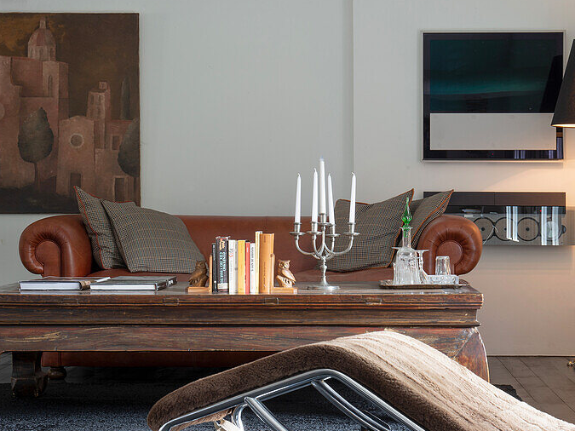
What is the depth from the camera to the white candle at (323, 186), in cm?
311.1
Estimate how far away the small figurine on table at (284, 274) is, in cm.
318.6
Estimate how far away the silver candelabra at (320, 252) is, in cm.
320.9
